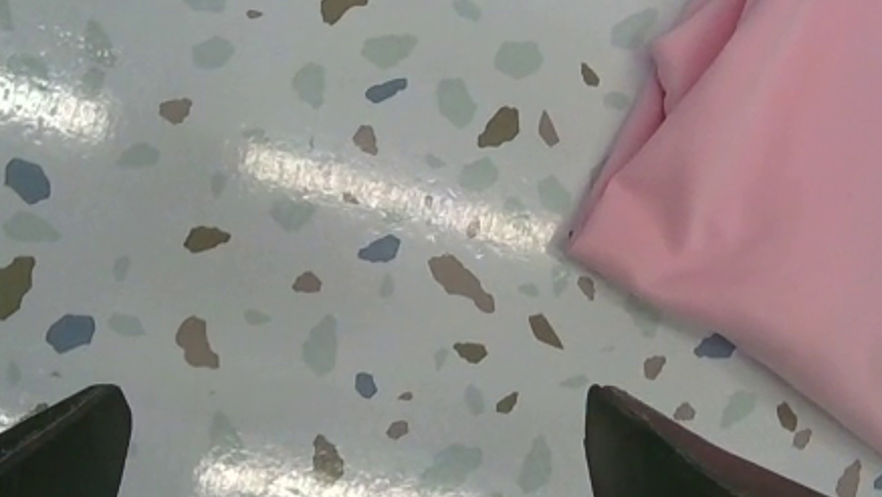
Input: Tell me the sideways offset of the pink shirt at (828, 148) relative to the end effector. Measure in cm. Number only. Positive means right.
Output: 17.7
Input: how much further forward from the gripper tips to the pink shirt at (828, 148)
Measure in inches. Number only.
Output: 6.2
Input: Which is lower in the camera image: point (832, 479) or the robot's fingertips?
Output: point (832, 479)
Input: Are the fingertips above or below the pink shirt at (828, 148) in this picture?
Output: below
